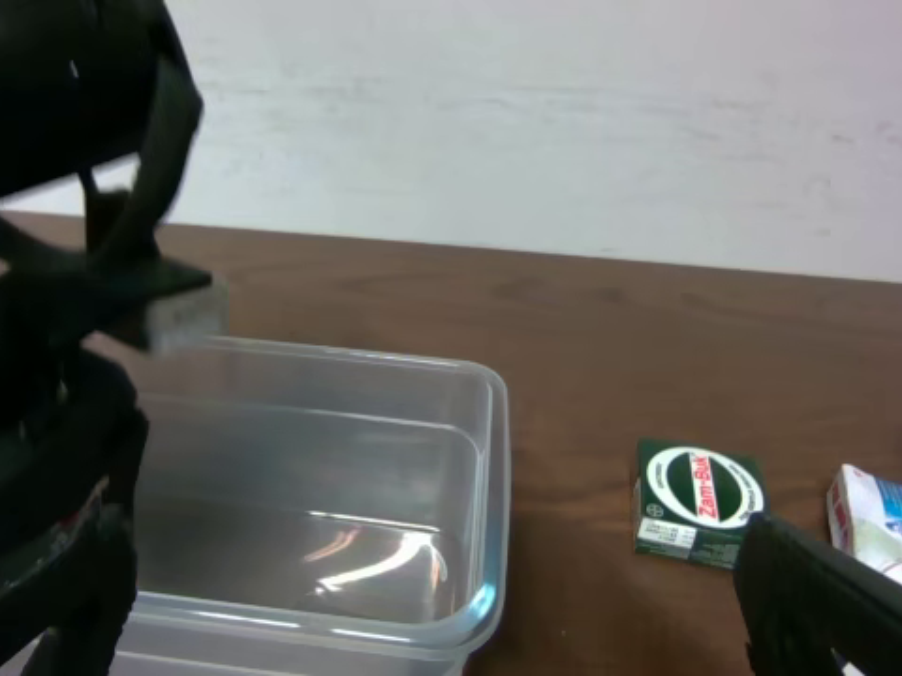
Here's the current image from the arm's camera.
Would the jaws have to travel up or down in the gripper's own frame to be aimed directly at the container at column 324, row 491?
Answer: down
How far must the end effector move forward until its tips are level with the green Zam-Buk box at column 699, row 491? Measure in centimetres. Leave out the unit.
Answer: 17.1
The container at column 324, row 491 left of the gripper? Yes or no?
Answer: Yes.
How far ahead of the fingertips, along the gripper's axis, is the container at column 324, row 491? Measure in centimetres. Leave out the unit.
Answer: 18.1
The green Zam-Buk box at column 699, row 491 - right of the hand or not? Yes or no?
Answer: Yes.
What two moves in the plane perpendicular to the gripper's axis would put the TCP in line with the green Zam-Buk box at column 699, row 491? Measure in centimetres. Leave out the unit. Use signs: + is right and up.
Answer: 13.1, -12.4
